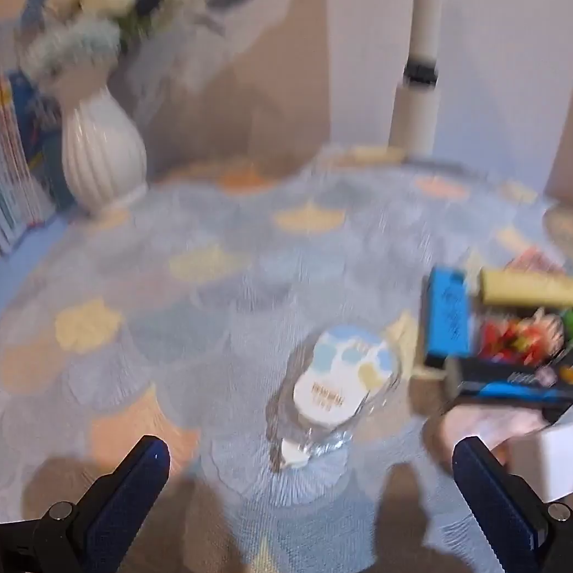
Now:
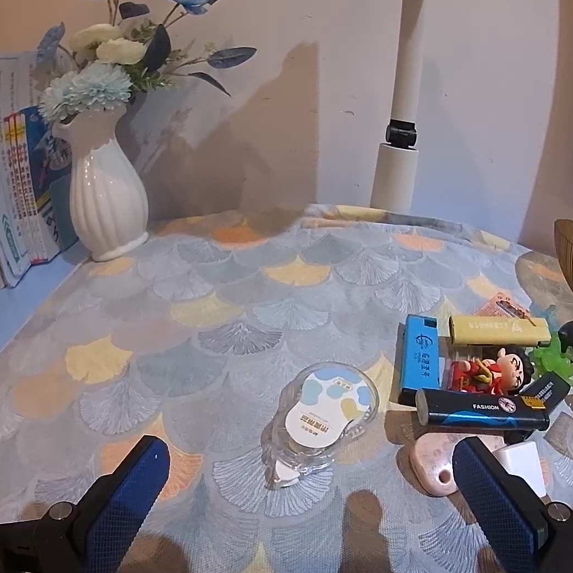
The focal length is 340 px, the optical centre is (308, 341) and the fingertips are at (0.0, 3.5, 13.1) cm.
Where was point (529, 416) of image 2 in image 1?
[565, 390]
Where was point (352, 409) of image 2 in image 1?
[372, 377]
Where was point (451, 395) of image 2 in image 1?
[483, 364]
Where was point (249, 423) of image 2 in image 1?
[252, 393]
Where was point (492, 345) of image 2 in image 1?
[526, 306]
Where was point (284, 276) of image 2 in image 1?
[294, 225]
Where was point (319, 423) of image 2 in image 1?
[333, 394]
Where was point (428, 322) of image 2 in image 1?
[455, 276]
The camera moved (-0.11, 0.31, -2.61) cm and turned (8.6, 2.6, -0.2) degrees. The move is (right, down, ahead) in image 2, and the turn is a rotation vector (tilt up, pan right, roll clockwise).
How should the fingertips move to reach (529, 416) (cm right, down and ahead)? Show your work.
Same point in image 1: (565, 390)
Lens distortion: too large to triangulate
Estimated depth ≈ 15.3 cm
Right of the camera ≈ 12.0 cm
Down from the camera ≈ 4.1 cm
Offset = (right, down, depth) - fingertips = (12.0, 4.1, 15.3) - (0.0, 3.5, 13.1) = (12.0, 0.6, 2.2) cm
Between the fingers? no
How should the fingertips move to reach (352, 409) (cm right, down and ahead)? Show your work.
Same point in image 1: (372, 377)
Lens distortion: small
With the camera's turn undone = (372, 377) rotated by (-8.6, -2.6, 0.2) degrees = (357, 430)
Parallax in y = 430 - 409 = 21 px
Pixels from centre = 430 - 341 = 89 px
Depth = (focal length * move down - pixels from centre * move ahead) / parallax = (340 * 0.31 - 89 * (-2.61)) / 21 = (105.4 - (-232.29)) / 21 = 337.69 / 21 = 16.1 cm
Right of the camera = (x - centre x) * depth / focal length = (352 - 308) * 16.1 / 340 = 2.1 cm
Down from the camera = (y - centre y) * depth / focal length = (409 - 341) * 16.1 / 340 = 3.2 cm
Offset = (right, down, depth) - fingertips = (2.1, 3.2, 16.1) - (0.0, 3.5, 13.1) = (2.1, -0.3, 3.0) cm
Between the fingers? no
